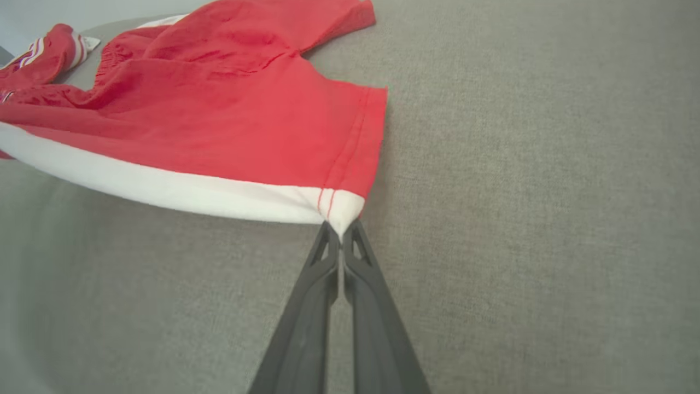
Camera distance of the shorts at pixel (229, 120)? [centimetres] 23.4
What is the depth value of the spot at pixel (299, 163)? [centimetres] 18.5
Guess how far the spot at pixel (91, 297) is from the lens. [centimetres] 20.6
Kindly provide the distance between the shorts at pixel (229, 120) and the spot at pixel (268, 72). [centimetres] 6.2
What's the z-distance of the spot at pixel (268, 72) from the camera? [centimetres] 25.2
How far are the spot at pixel (299, 163) and the spot at pixel (85, 172) from each other? [centimetres] 14.9
What's the distance to the spot at pixel (614, 177) from the camera position? [centimetres] 16.0
